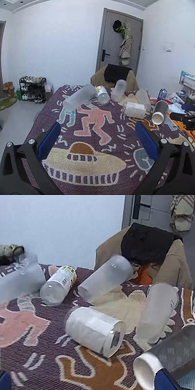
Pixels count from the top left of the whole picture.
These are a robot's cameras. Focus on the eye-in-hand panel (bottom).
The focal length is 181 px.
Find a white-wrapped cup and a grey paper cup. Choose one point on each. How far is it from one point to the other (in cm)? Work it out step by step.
White-wrapped cup: pixel (97, 330), depth ~ 30.0 cm
Grey paper cup: pixel (176, 355), depth ~ 24.9 cm
Offset across the image ~ 12.6 cm
Depth offset = 30.0 - 24.9 = 5.1 cm
Total distance = sqrt(offset across the image**2 + depth offset**2) = sqrt(12.6**2 + 5.1**2) = 13.6 cm
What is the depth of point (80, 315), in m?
0.325
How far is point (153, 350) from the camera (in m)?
0.268
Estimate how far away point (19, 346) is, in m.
0.334
